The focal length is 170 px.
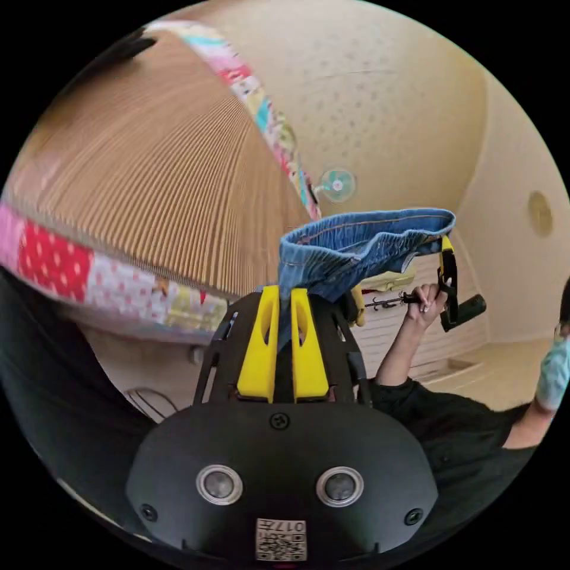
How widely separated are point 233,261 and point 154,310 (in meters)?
0.174

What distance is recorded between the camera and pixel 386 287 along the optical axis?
7.006ft

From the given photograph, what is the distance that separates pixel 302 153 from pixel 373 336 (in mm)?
2404

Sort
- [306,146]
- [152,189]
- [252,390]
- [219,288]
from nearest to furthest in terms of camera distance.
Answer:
[252,390] < [152,189] < [219,288] < [306,146]

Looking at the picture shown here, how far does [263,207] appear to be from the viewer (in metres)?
0.482

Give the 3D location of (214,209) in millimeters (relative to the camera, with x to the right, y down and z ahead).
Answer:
(-139, -154, 278)

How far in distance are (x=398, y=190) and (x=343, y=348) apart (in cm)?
235.0

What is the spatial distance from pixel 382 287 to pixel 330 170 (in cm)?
163.5

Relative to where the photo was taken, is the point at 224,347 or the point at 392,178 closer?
the point at 224,347

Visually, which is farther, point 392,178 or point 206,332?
point 392,178

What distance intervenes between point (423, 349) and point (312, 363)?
270.3 cm

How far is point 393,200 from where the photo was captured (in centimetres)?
171.3

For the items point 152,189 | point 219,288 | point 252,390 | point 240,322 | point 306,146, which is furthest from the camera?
point 306,146

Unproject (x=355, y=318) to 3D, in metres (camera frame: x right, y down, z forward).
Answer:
(0.287, 0.113, 0.669)

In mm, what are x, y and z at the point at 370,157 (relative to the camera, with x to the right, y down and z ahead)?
(817, -1321, 1216)

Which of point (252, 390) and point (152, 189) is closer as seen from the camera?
point (252, 390)

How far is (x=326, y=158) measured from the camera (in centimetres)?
127.4

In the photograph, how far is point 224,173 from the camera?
314mm

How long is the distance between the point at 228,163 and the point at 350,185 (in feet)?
4.430

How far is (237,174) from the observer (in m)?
0.364

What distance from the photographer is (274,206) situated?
558mm

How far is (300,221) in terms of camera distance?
0.854 m

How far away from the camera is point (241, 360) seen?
0.071 m
